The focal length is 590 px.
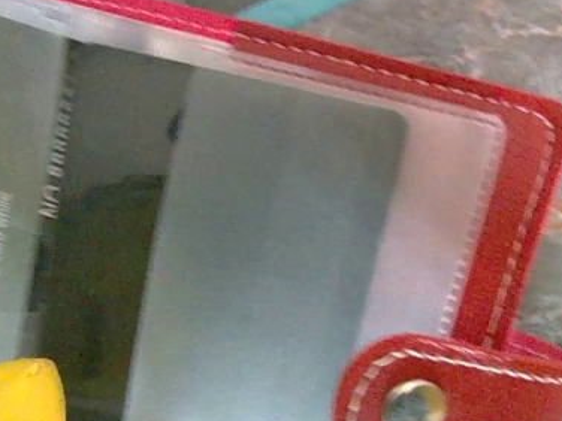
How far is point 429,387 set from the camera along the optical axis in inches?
3.25

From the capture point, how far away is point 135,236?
0.337 feet

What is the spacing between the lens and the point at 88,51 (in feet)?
0.316

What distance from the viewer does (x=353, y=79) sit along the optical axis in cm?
8.9

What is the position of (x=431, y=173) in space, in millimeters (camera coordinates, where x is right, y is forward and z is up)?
(24, 91, 6)

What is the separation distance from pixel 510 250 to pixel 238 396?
0.053 m

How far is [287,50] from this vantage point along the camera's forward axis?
0.088 meters

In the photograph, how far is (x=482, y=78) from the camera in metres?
0.096

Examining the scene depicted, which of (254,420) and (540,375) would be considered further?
(254,420)

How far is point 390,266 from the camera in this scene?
96 mm

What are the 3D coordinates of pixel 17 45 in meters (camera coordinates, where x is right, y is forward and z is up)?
(-0.042, 0.098, 0.027)

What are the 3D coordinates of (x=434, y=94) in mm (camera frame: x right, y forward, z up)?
(24, 87, 18)

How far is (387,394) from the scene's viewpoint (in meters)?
0.083

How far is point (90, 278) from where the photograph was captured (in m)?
0.106

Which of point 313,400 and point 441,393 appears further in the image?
point 313,400

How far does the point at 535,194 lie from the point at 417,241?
0.066 feet

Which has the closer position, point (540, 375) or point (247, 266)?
point (540, 375)

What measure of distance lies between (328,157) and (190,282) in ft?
0.105

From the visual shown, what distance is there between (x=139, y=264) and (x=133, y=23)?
4.0 centimetres
